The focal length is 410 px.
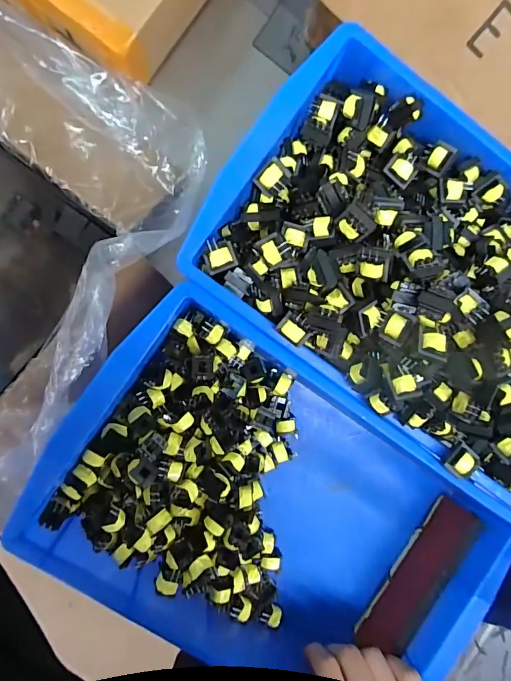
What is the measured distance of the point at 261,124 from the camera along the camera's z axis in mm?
314

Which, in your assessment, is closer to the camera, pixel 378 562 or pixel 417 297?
pixel 417 297

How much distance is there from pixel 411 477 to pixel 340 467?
73mm

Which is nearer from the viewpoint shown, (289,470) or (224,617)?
(224,617)

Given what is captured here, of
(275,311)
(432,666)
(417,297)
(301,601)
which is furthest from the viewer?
(301,601)

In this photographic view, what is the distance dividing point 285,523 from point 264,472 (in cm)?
6.3

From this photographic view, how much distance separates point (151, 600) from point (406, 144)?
0.422 metres

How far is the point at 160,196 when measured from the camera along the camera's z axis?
0.333 m

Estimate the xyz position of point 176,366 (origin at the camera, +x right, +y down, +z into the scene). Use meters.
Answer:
(-0.068, 0.022, 0.353)

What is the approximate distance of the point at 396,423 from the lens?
0.322 metres

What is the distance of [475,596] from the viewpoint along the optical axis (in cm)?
34.0

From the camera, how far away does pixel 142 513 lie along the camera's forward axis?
0.331 meters

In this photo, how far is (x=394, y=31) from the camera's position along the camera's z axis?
327mm

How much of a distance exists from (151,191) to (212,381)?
0.165 metres

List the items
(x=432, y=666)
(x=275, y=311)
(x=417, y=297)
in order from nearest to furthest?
(x=417, y=297) → (x=275, y=311) → (x=432, y=666)

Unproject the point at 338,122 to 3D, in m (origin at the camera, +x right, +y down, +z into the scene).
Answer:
(0.067, -0.178, 0.336)

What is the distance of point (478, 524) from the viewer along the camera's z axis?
0.372 metres

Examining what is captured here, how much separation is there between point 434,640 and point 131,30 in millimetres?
547

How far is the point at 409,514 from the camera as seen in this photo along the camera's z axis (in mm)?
424

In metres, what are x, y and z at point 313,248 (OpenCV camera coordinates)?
(0.044, -0.070, 0.311)

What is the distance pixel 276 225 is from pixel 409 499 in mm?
309

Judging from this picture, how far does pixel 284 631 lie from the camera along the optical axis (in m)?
0.386
